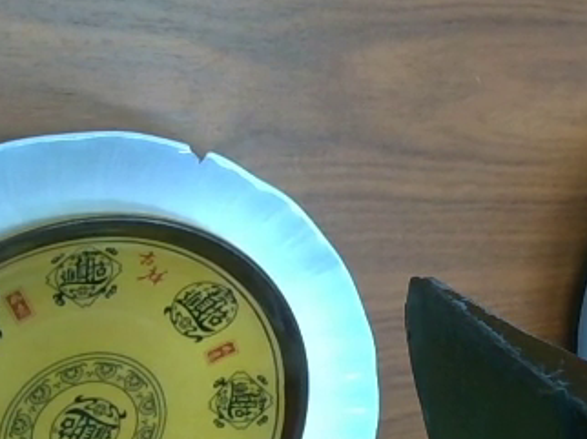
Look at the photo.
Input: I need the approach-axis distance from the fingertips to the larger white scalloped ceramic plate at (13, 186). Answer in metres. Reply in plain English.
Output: The forward distance from the fingertips along the gripper's axis to the larger white scalloped ceramic plate at (13, 186) is 0.046 m.
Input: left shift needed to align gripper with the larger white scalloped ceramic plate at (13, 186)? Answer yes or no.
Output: yes
